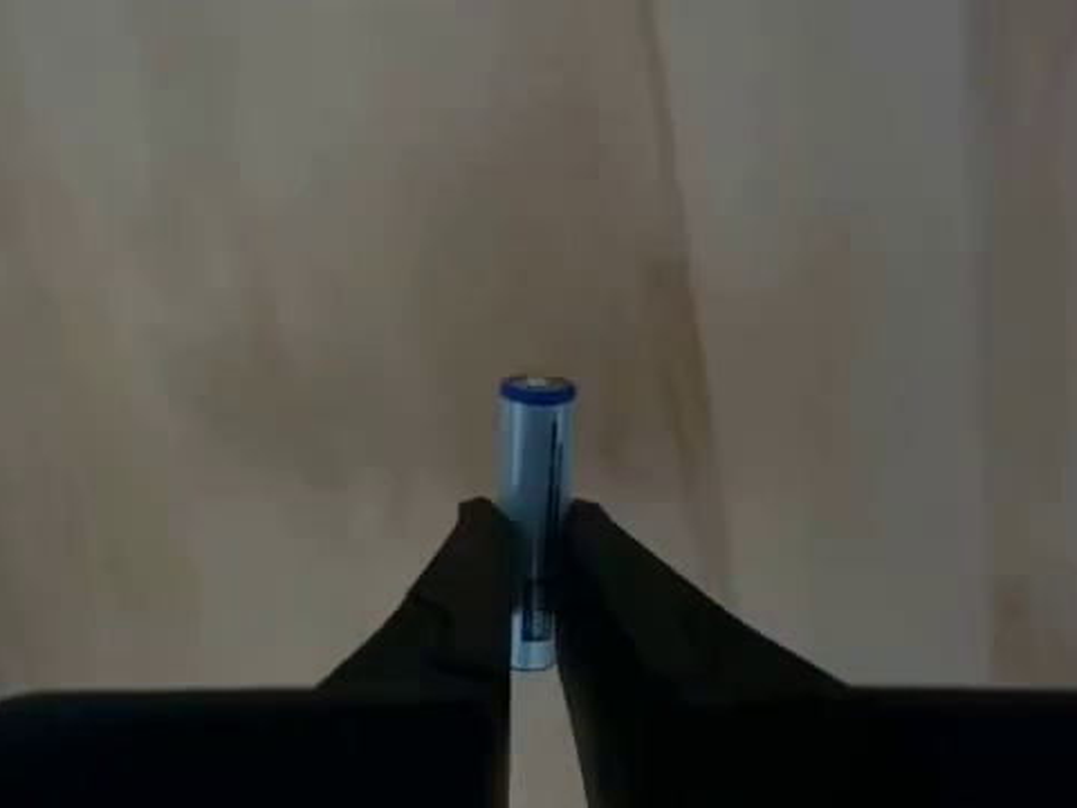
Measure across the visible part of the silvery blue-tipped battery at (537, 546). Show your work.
Physical span ≈ 4.1 cm
Opposite edges: (537, 378), (537, 669)
Span in the image = 669 − 378 = 291 px
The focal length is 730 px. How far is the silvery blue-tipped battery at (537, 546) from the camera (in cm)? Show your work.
Distance from the camera = focal length × physical span / span in the image = 730 × 4.1 / 291 = 10.3 cm
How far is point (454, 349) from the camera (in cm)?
11.7
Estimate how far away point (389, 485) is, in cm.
12.3
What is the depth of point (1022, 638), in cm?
13.3
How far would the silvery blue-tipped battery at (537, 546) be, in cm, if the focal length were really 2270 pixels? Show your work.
Distance from the camera = focal length × physical span / span in the image = 2270 × 4.1 / 291 = 32.0 cm
